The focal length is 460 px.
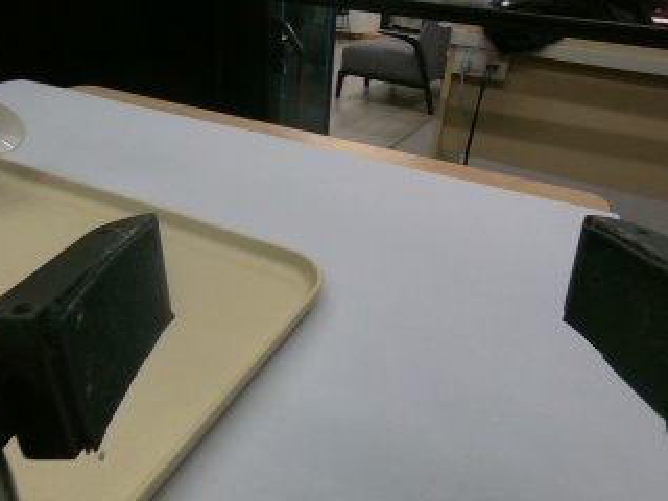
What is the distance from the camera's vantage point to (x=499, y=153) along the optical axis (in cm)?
147.3

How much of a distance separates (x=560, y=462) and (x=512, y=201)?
272 mm

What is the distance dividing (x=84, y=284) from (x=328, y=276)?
0.763 feet

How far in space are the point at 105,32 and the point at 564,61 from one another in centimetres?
127.9

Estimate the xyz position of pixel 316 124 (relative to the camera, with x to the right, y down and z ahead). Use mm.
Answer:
(-77, -559, 2011)

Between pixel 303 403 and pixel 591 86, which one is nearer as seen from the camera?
pixel 303 403

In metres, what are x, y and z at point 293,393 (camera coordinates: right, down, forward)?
(-0.019, 0.068, 0.215)

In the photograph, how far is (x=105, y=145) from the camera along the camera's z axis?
1.559 ft

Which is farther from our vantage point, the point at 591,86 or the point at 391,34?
the point at 391,34

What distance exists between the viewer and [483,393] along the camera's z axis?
0.220 metres

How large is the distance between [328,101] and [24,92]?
1.541 metres

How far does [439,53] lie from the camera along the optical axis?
296.2cm

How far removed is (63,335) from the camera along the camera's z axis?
6.3 centimetres

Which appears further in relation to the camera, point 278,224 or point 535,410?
point 278,224

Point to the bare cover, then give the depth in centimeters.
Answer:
(424, 314), 27.0 centimeters

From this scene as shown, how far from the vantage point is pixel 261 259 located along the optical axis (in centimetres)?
30.0

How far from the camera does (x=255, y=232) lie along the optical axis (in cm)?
33.8

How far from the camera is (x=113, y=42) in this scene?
125.6 centimetres
